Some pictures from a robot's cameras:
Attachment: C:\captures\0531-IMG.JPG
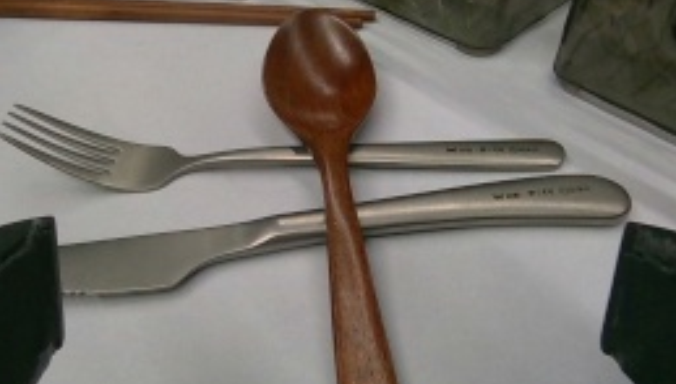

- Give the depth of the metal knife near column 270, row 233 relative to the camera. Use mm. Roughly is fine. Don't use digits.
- One hundred seventy-two millimetres.
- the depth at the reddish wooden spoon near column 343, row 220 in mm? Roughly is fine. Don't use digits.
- One hundred sixty-eight millimetres.
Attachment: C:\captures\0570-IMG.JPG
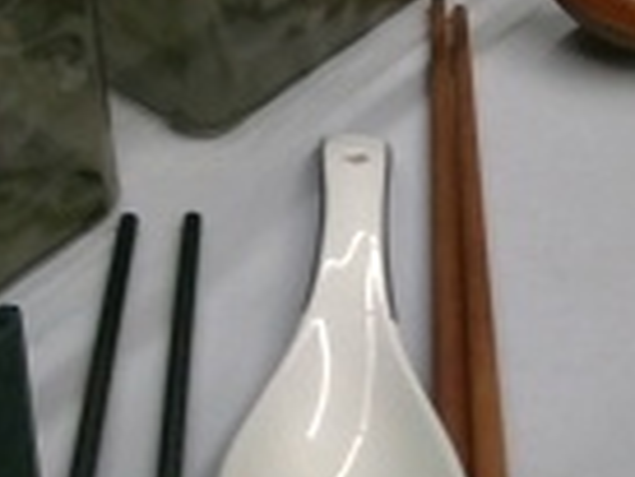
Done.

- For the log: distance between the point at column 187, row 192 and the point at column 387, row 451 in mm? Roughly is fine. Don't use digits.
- Ninety millimetres.
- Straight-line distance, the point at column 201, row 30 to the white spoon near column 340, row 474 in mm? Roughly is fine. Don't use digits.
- One hundred eleven millimetres.
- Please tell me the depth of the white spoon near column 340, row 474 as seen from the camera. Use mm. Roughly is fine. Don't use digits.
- One hundred seventy-six millimetres.
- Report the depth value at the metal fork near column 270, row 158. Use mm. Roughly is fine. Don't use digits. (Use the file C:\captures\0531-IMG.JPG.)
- One hundred ninety-five millimetres.
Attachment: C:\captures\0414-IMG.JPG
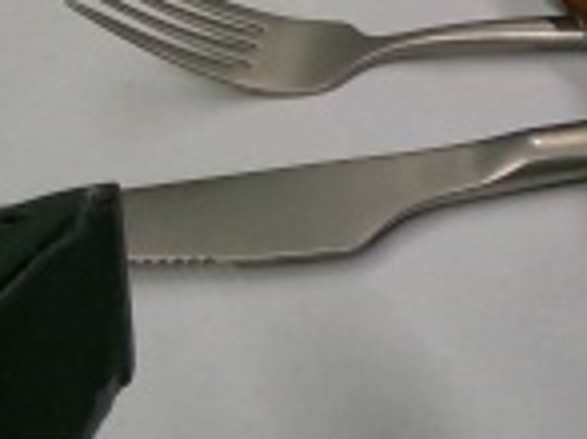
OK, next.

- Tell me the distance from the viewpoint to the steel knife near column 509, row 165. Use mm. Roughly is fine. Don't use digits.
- One hundred fifty-four millimetres.
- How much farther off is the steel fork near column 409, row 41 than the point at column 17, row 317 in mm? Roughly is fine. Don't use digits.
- One hundred nine millimetres.
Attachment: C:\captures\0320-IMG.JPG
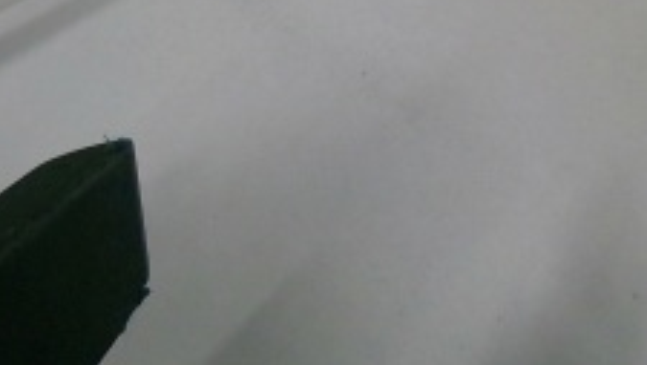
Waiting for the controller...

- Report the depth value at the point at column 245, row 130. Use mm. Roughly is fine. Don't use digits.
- One hundred fifty millimetres.
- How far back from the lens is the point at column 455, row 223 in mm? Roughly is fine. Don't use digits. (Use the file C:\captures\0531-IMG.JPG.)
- One hundred seventy-five millimetres.
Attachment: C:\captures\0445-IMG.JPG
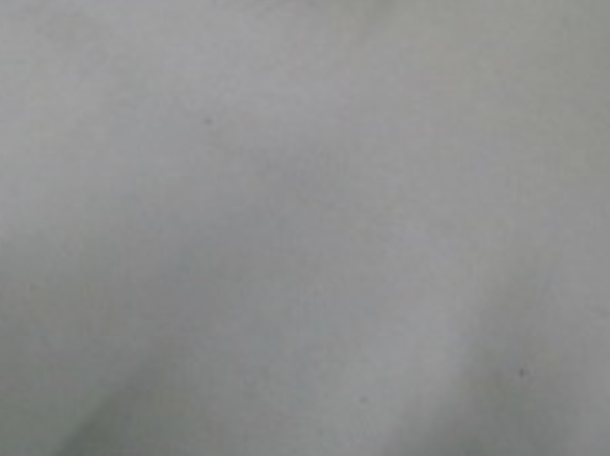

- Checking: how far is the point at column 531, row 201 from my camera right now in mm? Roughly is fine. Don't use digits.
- One hundred sixty-one millimetres.
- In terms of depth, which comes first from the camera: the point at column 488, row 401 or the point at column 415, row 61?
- The point at column 488, row 401.
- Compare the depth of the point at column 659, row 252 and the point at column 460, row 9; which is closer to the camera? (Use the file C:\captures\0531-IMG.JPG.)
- The point at column 659, row 252.
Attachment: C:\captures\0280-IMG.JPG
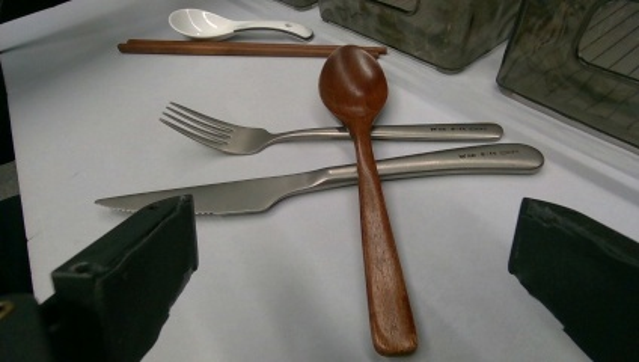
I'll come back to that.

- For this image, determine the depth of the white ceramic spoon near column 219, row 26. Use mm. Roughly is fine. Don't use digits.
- Two hundred ninety-five millimetres.
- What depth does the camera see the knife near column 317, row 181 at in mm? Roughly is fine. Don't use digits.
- One hundred sixty-six millimetres.
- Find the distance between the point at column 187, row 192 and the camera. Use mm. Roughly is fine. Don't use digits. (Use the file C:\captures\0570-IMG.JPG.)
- Two hundred forty-four millimetres.
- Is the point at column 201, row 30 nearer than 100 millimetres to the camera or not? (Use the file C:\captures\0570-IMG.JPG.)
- No.
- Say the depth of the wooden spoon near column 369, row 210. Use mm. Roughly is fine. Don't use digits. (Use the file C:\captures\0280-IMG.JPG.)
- One hundred forty-seven millimetres.
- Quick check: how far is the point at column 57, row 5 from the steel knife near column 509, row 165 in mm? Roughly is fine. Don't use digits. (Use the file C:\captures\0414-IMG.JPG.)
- One hundred thirty-nine millimetres.
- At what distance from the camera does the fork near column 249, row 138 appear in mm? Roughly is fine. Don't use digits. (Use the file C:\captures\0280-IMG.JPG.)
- One hundred ninety-nine millimetres.
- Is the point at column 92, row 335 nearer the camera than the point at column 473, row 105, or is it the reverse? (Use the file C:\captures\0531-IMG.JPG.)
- The point at column 92, row 335.
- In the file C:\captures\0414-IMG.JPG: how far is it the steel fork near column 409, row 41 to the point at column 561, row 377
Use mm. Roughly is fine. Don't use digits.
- Eighty-two millimetres.
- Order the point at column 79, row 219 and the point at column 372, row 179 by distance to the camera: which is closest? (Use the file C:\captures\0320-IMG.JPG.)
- The point at column 79, row 219.
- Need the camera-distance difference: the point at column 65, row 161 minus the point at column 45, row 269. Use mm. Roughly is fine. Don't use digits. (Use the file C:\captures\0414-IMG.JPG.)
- One hundred twenty-two millimetres.
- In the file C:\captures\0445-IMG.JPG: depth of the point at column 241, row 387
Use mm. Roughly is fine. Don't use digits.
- One hundred twenty-seven millimetres.
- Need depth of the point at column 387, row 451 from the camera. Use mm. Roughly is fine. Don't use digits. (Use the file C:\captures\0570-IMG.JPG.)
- One hundred eighty-two millimetres.
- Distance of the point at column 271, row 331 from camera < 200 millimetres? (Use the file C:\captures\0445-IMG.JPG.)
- Yes.
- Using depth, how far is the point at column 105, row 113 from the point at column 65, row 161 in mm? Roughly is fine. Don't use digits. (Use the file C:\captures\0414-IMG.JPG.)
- Fourteen millimetres.
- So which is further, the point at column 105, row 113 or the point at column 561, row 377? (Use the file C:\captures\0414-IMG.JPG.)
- The point at column 105, row 113.
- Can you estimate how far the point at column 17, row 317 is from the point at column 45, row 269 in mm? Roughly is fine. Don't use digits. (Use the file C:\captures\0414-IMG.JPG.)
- Five millimetres.
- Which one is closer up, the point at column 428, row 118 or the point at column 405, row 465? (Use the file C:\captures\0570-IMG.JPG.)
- The point at column 405, row 465.
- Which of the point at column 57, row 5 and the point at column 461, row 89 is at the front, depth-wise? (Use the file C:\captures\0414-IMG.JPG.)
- The point at column 461, row 89.
